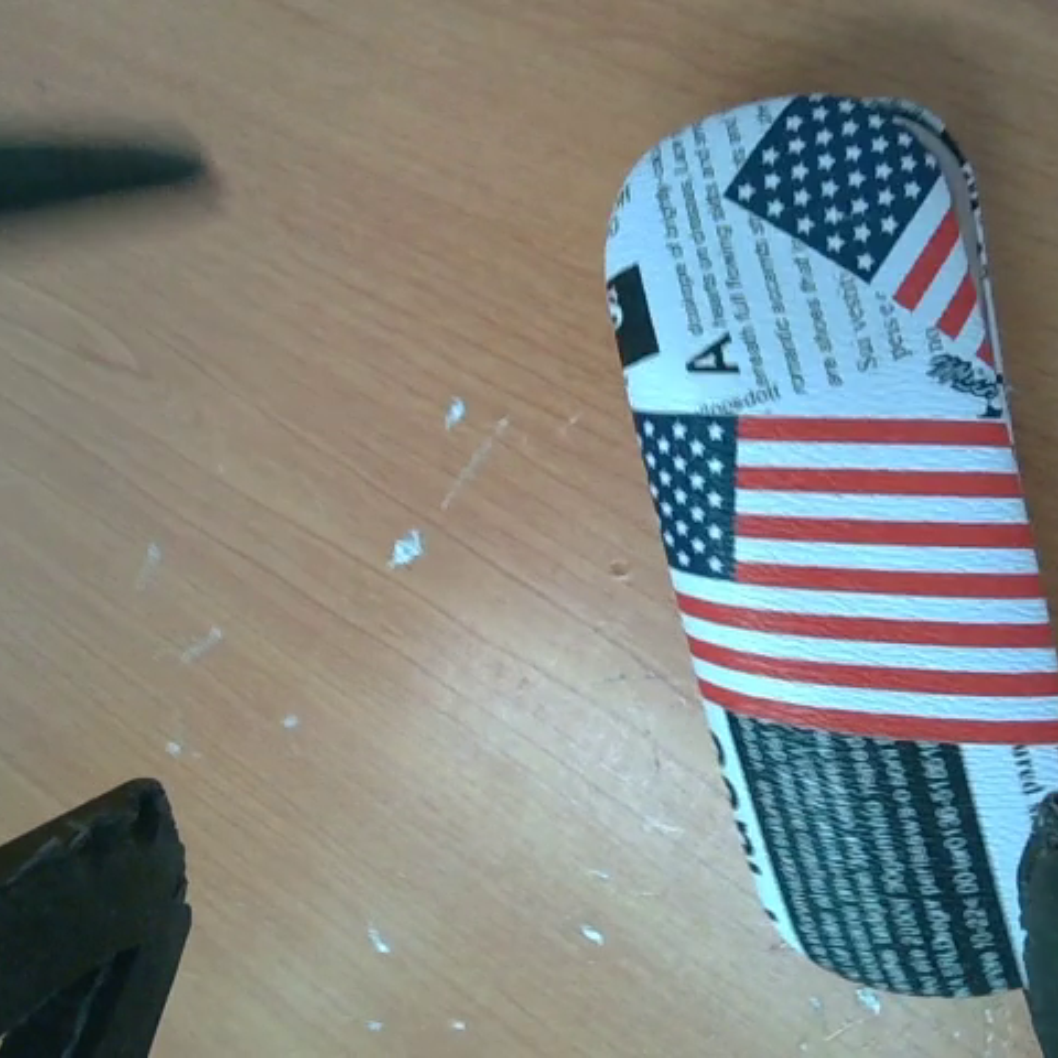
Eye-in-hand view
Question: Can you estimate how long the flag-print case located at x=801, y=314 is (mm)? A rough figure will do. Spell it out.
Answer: one hundred fifty-five millimetres

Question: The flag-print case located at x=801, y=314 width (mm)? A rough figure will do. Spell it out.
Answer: fifty-seven millimetres

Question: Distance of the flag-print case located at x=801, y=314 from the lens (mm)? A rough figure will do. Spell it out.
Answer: one hundred thirty-five millimetres

